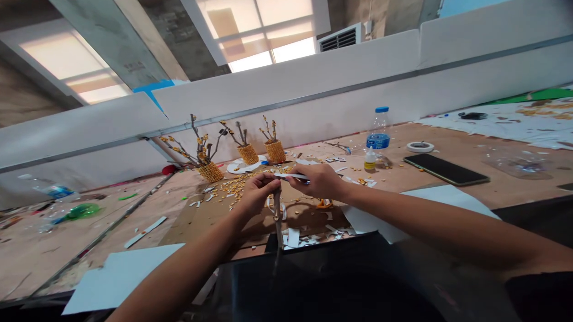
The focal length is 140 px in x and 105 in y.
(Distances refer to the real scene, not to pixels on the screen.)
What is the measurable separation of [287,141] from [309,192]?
56.7 centimetres

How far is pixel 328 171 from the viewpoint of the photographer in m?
0.292

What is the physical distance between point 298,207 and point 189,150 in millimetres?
732

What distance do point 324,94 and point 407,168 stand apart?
550mm

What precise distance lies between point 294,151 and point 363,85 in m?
0.536

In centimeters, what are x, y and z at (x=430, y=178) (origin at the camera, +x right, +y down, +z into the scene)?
(40.3, 6.6, 42.1)

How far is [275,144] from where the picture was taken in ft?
1.993

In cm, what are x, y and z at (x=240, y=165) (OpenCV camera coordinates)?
(-23.5, 3.0, 73.2)

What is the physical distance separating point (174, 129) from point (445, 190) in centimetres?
104.3

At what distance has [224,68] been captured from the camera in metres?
3.402

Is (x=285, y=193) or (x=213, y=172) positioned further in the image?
(x=213, y=172)

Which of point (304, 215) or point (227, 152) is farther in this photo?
point (227, 152)

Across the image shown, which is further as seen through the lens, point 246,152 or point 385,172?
point 246,152

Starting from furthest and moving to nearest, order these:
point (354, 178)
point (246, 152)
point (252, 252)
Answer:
point (246, 152)
point (354, 178)
point (252, 252)

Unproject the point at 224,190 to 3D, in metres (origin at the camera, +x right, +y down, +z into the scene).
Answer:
(-0.238, 0.149, 0.546)

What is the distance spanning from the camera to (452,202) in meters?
0.300

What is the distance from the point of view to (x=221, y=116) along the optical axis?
0.696m

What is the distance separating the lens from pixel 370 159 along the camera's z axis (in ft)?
1.541

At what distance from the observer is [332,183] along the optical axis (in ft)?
0.932

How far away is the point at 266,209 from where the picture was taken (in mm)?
412

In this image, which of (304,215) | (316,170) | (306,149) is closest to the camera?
(316,170)

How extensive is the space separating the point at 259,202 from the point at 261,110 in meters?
0.600

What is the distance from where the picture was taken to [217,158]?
0.887 meters
